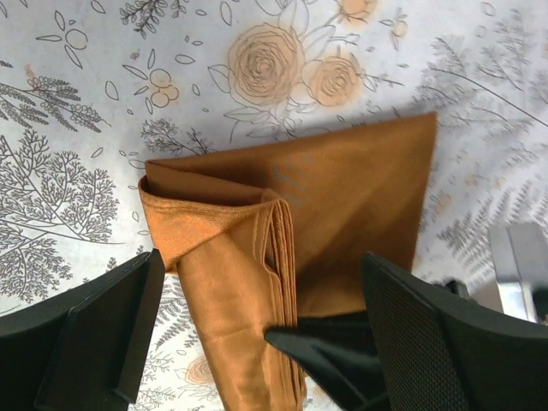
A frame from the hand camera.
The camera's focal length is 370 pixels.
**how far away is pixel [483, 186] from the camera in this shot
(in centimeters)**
28.9cm.

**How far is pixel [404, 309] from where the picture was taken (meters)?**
0.102m.

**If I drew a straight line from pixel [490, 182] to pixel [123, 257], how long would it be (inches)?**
10.7in.

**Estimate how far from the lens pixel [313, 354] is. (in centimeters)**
23.9cm.

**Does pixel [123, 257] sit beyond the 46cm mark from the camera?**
No.

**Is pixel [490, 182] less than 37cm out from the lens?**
Yes.

